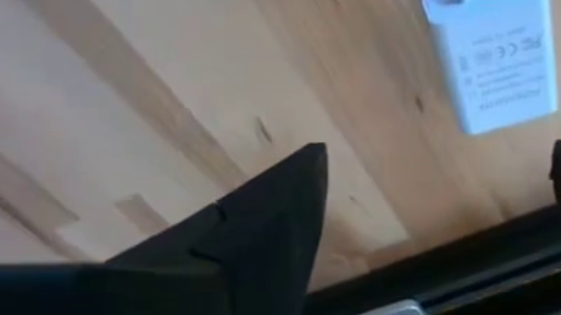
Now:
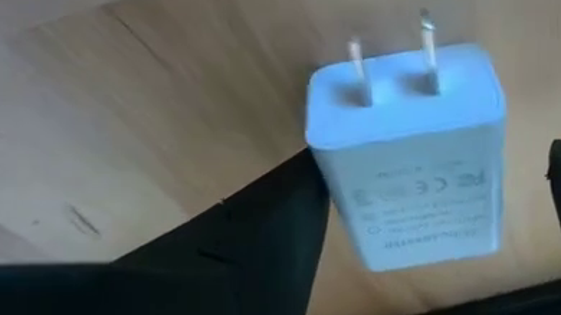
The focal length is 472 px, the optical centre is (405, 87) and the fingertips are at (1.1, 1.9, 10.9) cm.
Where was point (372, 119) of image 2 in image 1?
[465, 8]
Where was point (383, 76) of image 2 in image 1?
out of view
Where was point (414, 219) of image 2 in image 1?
[497, 81]
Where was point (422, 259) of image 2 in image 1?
[505, 120]
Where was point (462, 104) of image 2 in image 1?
out of view
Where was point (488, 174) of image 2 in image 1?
[542, 39]
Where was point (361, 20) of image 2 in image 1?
out of view
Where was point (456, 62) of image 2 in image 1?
out of view
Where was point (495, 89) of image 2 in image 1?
out of view
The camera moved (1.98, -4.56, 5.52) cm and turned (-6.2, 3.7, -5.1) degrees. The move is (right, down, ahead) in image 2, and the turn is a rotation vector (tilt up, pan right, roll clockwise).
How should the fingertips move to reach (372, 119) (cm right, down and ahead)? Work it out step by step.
Same point in image 1: (465, 8)
Lens distortion: small
Corrected for the turn = (465, 8) rotated by (6.2, -3.7, 5.1) degrees = (444, -40)
Shift in y = -40 - 119 = -159 px
Pixels from centre = -40 - 87 = -127 px
Depth = (focal length * move down - pixels from centre * move ahead) / shift = (472 * (-4.56) - (-127) * 5.52) / (-159) = (-2152.32 - (-701.04)) / (-159) = -1451.28 / (-159) = 9.1 cm
Right of the camera = (x - centre x) * depth / focal length = (372 - 405) * 9.1 / 472 = -0.6 cm
Down from the camera = (y - centre y) * depth / focal length = (119 - 87) * 9.1 / 472 = 0.6 cm
Offset = (right, down, depth) - fingertips = (-0.6, 0.6, 9.1) - (1.1, 1.9, 10.9) = (-1.7, -1.3, -1.8) cm
Would the fingertips close on that exact spot? maybe
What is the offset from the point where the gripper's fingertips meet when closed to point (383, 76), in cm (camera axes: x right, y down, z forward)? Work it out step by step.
Same point in image 1: out of view, so can't triangulate
Estimated depth: about 9.8 cm
Right of the camera = (x - centre x) * depth / focal length = (383 - 405) * 9.8 / 472 = -0.5 cm
Down from the camera = (y - centre y) * depth / focal length = (76 - 87) * 9.8 / 472 = -0.2 cm
Offset = (right, down, depth) - fingertips = (-0.5, -0.2, 9.8) - (1.1, 1.9, 10.9) = (-1.6, -2.1, -1.1) cm
Would the fingertips close on that exact spot? no
